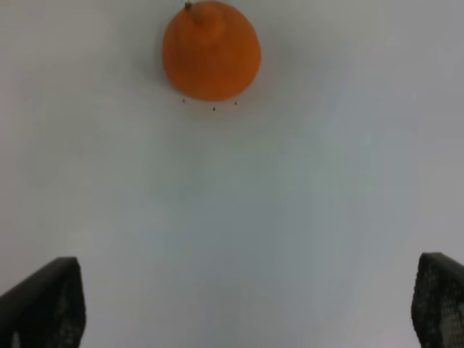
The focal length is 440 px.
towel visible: N
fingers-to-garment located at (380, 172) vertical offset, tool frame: Not in this picture
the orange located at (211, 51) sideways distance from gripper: Left by 1.9 cm
